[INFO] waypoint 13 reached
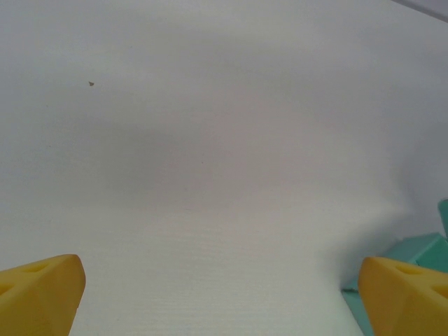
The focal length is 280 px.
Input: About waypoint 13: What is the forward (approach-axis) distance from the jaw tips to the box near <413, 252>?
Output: Roughly 12.5 centimetres.
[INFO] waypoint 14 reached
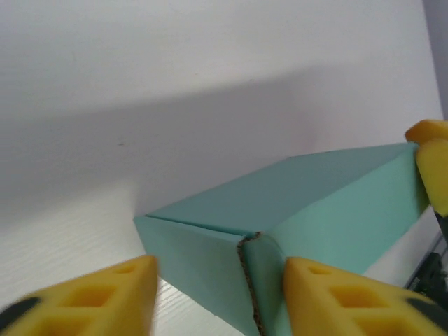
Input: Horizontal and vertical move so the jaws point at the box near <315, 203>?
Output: Shift it 3.4 centimetres to the right and 1.3 centimetres up.
